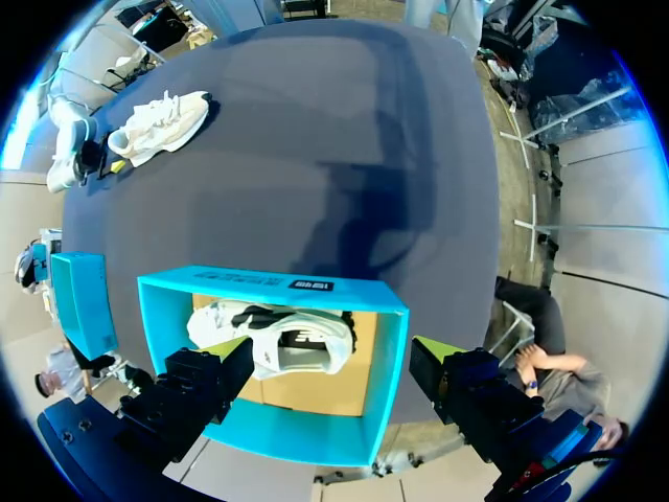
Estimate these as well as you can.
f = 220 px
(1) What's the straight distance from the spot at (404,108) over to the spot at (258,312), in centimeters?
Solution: About 43.6 centimeters.
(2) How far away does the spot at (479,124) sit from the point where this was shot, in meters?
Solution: About 0.323 meters.
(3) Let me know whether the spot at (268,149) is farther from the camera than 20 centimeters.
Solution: Yes.
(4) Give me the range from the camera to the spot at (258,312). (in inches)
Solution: About 12.3 inches.
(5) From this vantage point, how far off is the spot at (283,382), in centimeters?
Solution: About 37.4 centimeters.
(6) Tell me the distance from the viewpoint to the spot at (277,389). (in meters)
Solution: About 0.375 meters.
